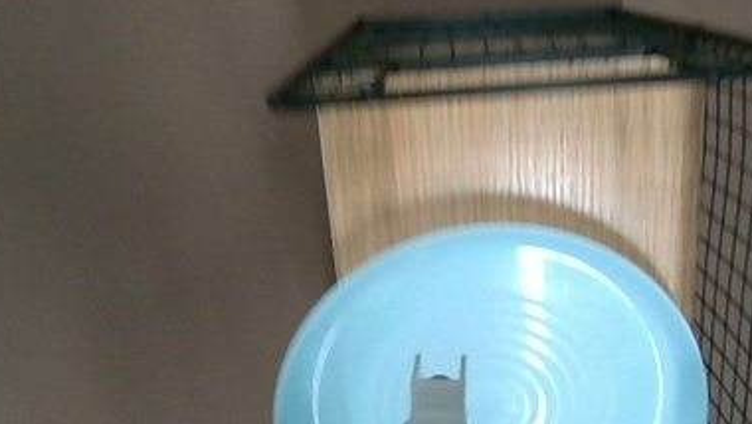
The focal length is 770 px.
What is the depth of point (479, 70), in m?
0.30
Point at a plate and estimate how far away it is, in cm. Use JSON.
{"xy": [582, 353], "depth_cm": 33.5}
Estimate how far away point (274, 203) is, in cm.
46.9
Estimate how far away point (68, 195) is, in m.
0.46
